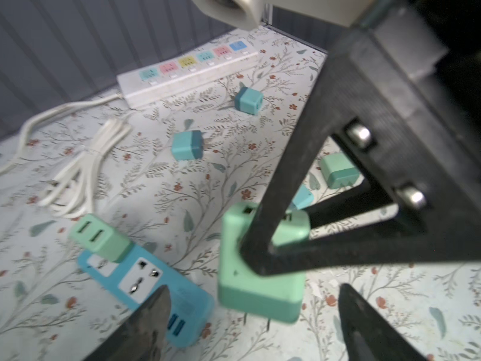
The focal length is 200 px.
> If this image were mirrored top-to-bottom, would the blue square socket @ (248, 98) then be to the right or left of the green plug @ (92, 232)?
Right.
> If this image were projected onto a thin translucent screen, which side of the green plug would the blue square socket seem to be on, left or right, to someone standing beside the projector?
Right.
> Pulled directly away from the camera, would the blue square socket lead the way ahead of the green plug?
Yes.
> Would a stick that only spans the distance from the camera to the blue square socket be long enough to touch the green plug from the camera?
Yes.
